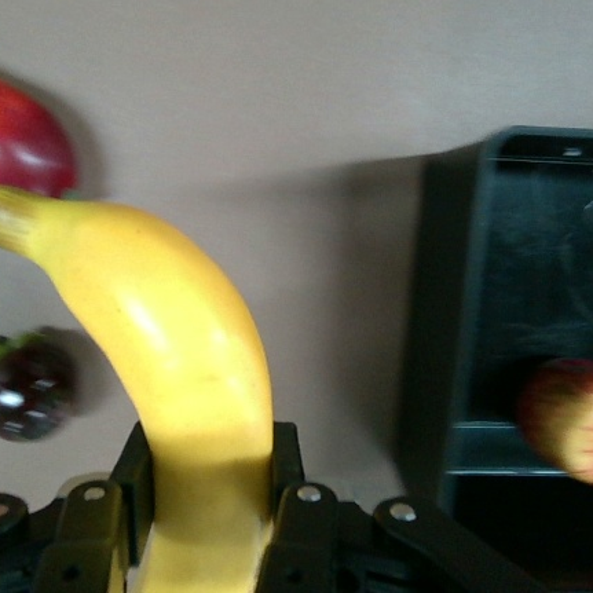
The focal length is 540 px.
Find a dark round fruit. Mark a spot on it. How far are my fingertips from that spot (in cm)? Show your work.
Where the fingertips would meet: pixel (214, 470), depth ≈ 16.4 cm
Dark round fruit: pixel (28, 394), depth ≈ 30.5 cm
Ahead = object depth - fingertip depth = 30.5 - 16.4 = 14.1 cm
Right of the fingertips ≈ -11.6 cm
Down from the fingertips ≈ 1.0 cm
Distance = sqrt(ahead^2 + right^2 + down^2) = sqrt(14.1^2 + (-11.6)^2 + 1.0^2) = 18.3 cm
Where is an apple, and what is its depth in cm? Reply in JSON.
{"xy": [590, 417], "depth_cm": 30.4}
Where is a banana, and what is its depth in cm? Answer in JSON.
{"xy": [165, 314], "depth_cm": 13.1}
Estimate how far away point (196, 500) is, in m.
0.135
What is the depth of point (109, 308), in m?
0.134
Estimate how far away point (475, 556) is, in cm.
9.6
